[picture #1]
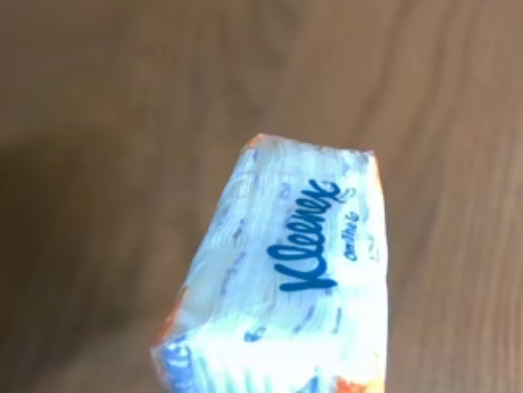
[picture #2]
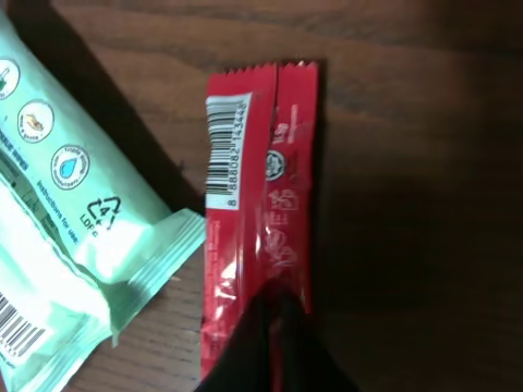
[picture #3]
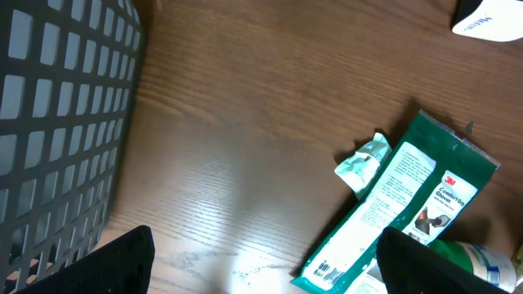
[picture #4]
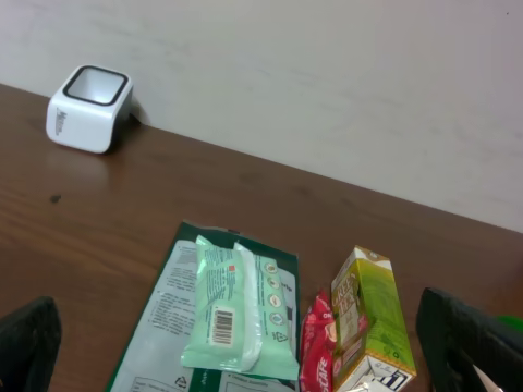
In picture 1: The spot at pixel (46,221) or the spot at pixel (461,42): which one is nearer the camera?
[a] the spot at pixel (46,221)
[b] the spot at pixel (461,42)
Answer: [a] the spot at pixel (46,221)
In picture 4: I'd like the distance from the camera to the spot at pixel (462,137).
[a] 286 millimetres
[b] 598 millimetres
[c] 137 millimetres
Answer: [b] 598 millimetres
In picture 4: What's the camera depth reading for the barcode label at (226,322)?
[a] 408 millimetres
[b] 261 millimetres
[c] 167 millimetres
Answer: [b] 261 millimetres
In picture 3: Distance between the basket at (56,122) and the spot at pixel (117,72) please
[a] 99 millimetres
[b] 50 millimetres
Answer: [a] 99 millimetres
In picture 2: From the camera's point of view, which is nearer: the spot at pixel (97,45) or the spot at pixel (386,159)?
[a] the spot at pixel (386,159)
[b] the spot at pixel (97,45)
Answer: [a] the spot at pixel (386,159)
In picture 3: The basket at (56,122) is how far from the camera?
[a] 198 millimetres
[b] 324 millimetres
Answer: [a] 198 millimetres
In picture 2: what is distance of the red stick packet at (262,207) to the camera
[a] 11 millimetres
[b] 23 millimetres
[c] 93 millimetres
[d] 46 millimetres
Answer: [c] 93 millimetres
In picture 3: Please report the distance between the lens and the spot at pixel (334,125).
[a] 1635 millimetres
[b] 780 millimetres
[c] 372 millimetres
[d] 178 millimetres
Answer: [c] 372 millimetres
